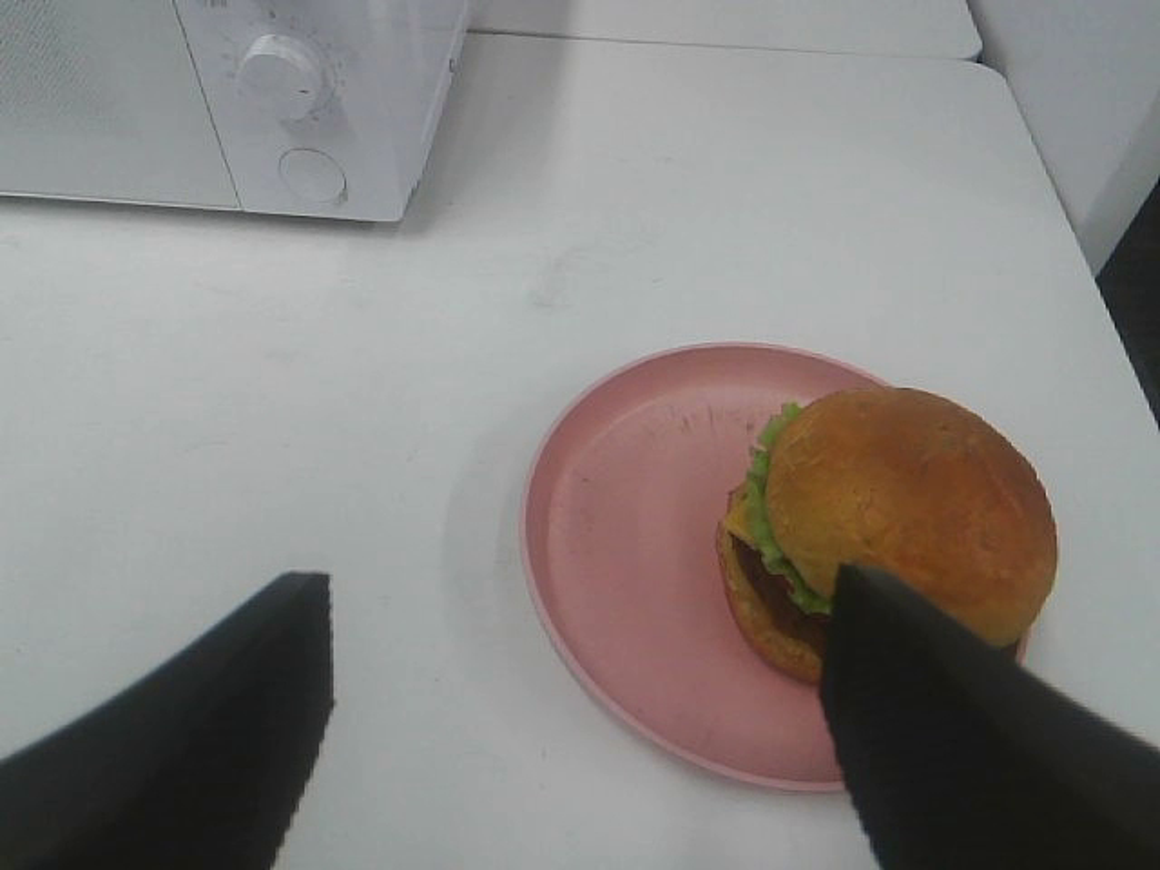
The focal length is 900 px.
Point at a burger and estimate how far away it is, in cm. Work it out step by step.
Pixel: (892, 479)
Opposite edges: (720, 557), (1044, 496)
Apparent size = √((1044 - 720)² + (557 - 496)²) = 330 px
Actual size ≈ 12.1 cm
Depth = focal length × actual size / apparent size = 900 × 12.1 / 330 = 33.0 cm
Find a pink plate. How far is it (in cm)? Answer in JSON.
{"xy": [638, 466], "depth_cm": 42.5}
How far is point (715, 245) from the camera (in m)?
0.54
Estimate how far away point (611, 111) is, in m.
0.62
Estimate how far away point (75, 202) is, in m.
0.55
